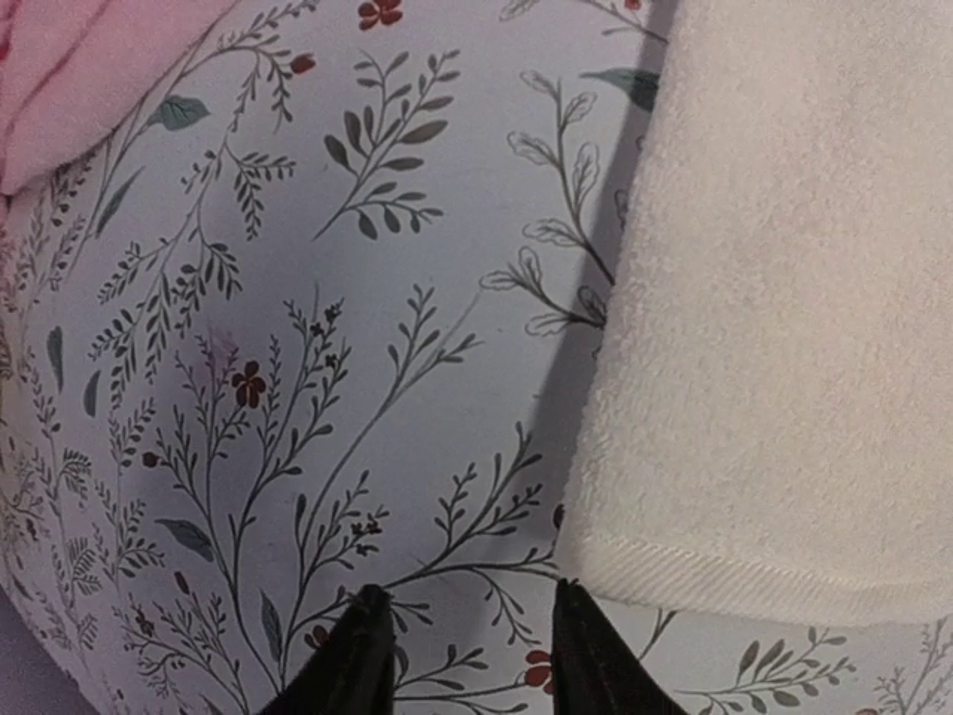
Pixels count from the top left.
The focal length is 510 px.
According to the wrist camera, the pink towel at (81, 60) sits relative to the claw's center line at 13.8cm up.
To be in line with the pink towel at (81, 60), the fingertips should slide 17.7cm to the left.
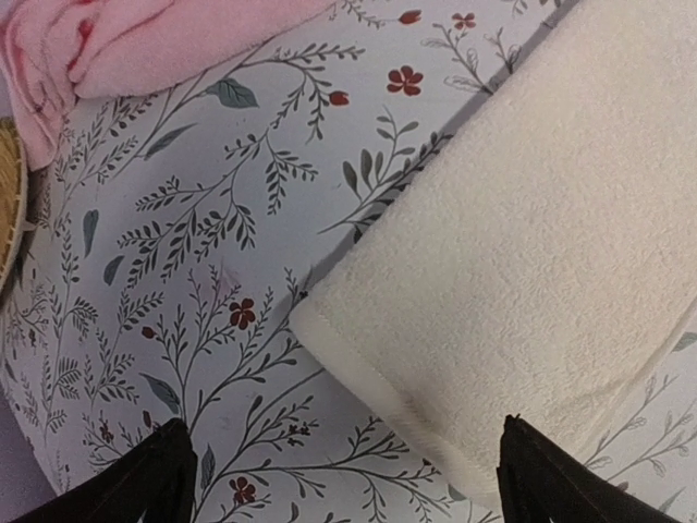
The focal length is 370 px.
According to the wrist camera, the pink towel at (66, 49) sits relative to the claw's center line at 13.7cm up.
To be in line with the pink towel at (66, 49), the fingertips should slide 18.5cm to the left.
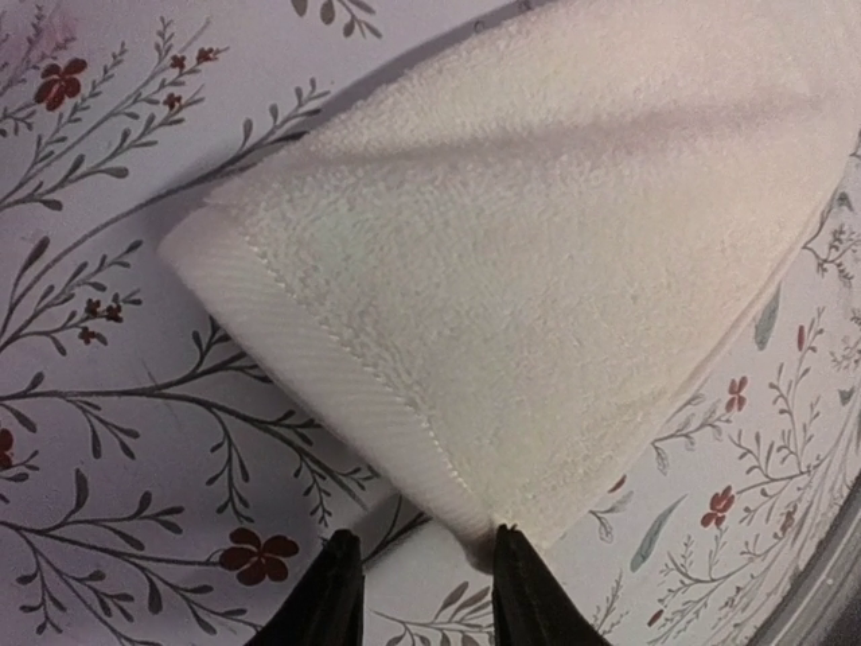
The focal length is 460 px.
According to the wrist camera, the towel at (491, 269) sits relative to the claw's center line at 5.2cm up.
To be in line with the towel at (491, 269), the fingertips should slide 1.4cm to the right.
